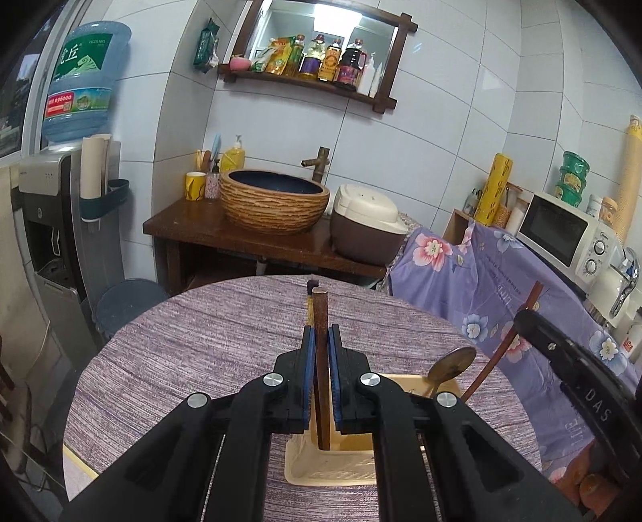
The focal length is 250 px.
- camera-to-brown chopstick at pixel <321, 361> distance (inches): 5
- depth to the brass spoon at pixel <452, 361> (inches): 7
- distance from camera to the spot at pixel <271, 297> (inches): 19
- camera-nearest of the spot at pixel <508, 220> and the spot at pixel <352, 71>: spot at pixel <352, 71>
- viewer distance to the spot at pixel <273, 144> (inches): 38
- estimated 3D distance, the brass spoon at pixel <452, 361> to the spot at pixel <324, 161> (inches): 36
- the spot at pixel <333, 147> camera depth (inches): 39
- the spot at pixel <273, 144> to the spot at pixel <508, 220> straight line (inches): 44
